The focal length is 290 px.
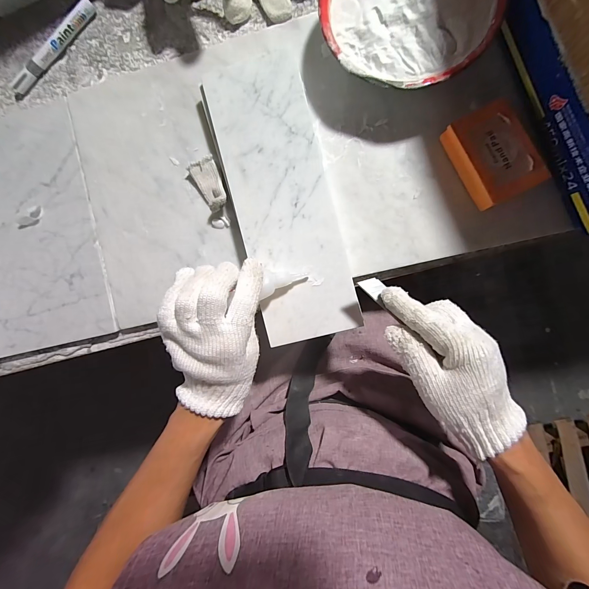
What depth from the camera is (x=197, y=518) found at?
20.8cm

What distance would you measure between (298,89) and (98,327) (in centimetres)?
36.6

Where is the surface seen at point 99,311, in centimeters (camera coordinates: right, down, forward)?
(-24.6, 2.1, 36.8)

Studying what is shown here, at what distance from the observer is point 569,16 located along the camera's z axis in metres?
0.228

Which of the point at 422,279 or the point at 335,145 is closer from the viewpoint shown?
the point at 335,145

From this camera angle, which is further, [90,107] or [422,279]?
[422,279]

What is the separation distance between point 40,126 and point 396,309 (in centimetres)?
48.9

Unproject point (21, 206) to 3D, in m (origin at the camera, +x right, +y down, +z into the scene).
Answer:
(-0.349, -0.113, 0.376)

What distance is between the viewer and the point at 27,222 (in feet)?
1.222

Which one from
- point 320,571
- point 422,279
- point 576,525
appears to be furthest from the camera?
point 422,279

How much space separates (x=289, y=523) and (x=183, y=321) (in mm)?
165

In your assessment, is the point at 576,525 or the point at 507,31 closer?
the point at 576,525

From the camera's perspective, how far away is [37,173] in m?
0.372

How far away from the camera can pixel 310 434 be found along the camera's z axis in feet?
1.011

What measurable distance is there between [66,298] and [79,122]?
22.3 centimetres

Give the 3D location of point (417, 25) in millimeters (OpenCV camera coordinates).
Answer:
(116, -253, 275)

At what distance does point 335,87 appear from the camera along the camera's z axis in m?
0.330

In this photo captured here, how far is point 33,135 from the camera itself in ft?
1.231

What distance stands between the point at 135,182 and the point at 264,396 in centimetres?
31.7

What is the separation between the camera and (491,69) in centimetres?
30.2

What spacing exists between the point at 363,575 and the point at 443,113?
0.404 meters

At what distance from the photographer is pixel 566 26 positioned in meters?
0.233

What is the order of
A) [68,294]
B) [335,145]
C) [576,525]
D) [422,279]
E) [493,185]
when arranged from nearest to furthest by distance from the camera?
1. [576,525]
2. [493,185]
3. [335,145]
4. [68,294]
5. [422,279]
